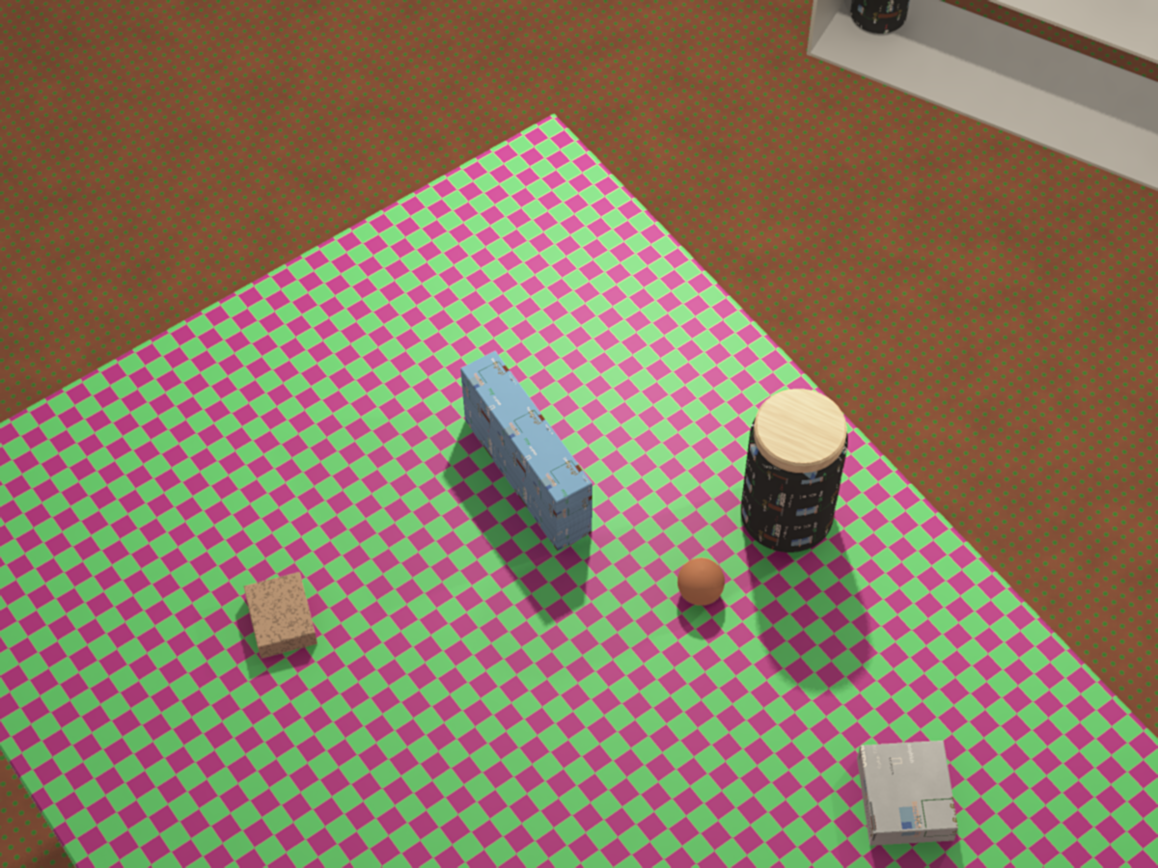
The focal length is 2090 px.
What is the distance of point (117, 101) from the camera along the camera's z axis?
3.138 m

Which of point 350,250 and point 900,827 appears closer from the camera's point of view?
point 900,827

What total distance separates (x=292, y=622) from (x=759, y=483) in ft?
1.413

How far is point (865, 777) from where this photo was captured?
177.0 cm

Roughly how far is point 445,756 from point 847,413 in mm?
1171

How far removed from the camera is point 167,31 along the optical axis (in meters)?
3.215

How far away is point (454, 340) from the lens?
6.718ft

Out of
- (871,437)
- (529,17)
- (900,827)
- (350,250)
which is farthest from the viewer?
(529,17)

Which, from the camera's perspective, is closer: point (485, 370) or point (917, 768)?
point (917, 768)

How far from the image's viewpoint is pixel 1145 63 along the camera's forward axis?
3174 millimetres

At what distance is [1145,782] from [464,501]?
65.6 cm

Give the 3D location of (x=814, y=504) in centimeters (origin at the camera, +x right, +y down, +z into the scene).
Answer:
(20.8, 6.2, 184.5)

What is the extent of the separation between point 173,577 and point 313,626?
14.9 cm

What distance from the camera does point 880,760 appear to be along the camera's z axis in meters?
1.778

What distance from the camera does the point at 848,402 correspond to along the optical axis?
111.92 inches

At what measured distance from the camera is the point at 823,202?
3.031m

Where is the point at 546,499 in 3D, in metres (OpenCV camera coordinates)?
(-0.029, 0.058, 1.869)

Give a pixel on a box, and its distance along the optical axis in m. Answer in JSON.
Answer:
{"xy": [907, 793], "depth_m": 1.762}
